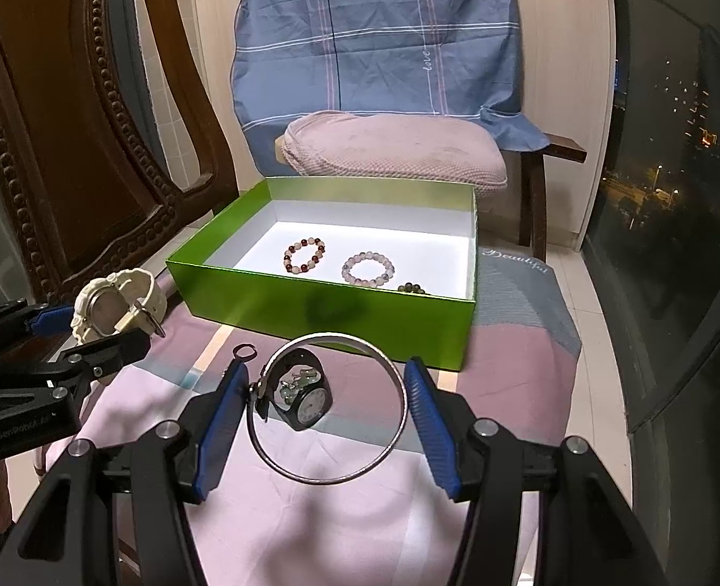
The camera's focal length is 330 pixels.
The spot at (234, 136) — depth? Use cm. Round it.
123 cm
The spot at (465, 23) and the spot at (98, 323): which of them is farther from the lens?
the spot at (465, 23)
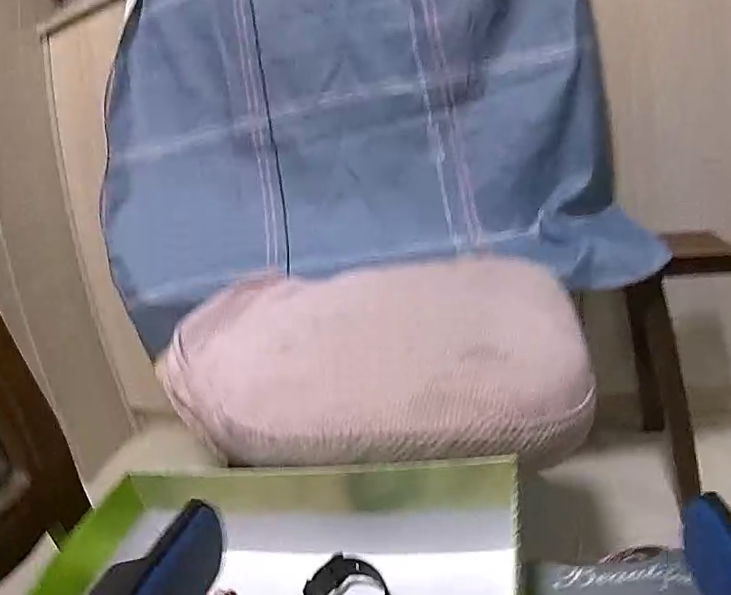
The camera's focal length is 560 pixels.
The spot at (440, 450) — depth? Use cm. Round it.
34 cm
The spot at (135, 287) and the spot at (295, 529): which of them is farther from the lens?
the spot at (135, 287)
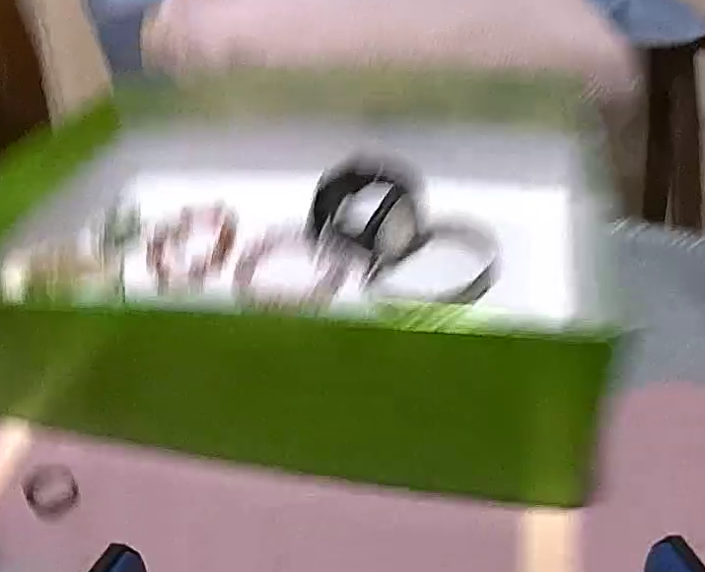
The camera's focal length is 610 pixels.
The spot at (328, 352) — depth? Use cm. Round it.
15 cm
The spot at (19, 492) and the spot at (18, 32): which of them is farther from the lens?
the spot at (18, 32)
